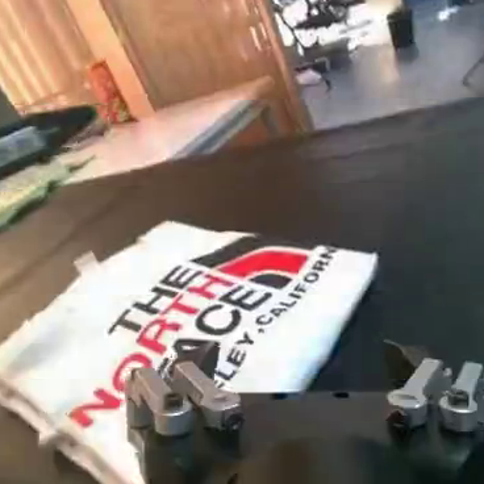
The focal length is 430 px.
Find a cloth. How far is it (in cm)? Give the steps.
Pixel: (243, 291)
Opposite edges: (26, 419), (323, 247)
Apparent span = √((323 - 26)² + (419 - 247)²) = 343 px
Real span ≈ 25.5 cm
Distance from the camera = focal length · real span / apparent span = 430 · 25.5 / 343 = 32.0 cm
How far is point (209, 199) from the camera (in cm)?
59.2
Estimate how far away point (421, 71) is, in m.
3.80
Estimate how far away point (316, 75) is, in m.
5.03
